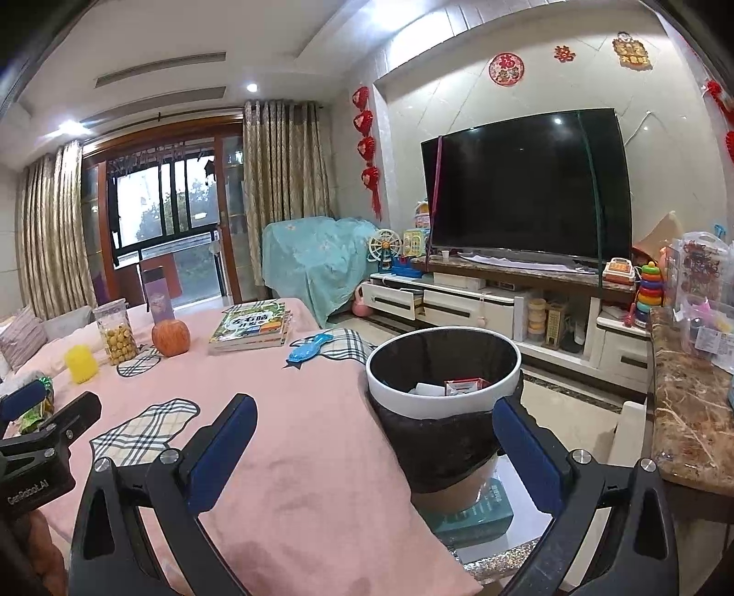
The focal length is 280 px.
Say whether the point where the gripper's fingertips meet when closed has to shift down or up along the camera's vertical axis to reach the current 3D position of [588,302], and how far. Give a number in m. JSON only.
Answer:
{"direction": "up", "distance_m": 0.093}

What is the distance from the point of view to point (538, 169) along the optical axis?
1.048 metres

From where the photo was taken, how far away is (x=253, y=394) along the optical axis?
14.13 inches

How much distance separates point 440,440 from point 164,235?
4370 millimetres

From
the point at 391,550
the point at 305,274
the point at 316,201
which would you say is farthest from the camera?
the point at 316,201

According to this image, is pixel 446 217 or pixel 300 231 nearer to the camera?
pixel 446 217

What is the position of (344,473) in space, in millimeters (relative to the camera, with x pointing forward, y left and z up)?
(221, 25, -141)

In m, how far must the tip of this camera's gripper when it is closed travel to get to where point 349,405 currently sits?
0.206

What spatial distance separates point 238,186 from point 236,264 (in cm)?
83.8

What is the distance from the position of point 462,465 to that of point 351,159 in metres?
2.818

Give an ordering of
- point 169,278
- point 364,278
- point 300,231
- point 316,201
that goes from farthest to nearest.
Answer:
point 169,278 → point 316,201 → point 300,231 → point 364,278

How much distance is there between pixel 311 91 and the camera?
2.192 metres

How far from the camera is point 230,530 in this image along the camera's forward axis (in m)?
0.154

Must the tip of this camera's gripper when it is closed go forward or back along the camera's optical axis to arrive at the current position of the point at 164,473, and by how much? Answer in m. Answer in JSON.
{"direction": "back", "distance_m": 0.076}

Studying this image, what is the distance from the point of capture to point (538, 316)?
3.709 feet

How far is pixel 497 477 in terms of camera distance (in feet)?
1.319

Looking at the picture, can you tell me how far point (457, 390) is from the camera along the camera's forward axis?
1.056 feet

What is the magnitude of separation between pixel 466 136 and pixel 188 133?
2798mm

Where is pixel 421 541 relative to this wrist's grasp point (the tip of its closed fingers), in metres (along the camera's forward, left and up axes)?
(0.033, -0.036, -0.137)

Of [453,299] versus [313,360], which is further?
[453,299]

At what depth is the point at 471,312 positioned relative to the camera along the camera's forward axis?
138.6 centimetres

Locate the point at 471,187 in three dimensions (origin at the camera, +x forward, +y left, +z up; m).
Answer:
(1.393, -0.547, 0.710)

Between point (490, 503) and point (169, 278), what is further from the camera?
point (169, 278)

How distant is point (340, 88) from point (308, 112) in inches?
17.73

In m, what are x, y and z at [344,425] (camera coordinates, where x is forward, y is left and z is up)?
(0.287, 0.030, -0.119)

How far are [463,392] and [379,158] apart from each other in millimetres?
2192

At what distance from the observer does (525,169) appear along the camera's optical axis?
3.616 feet
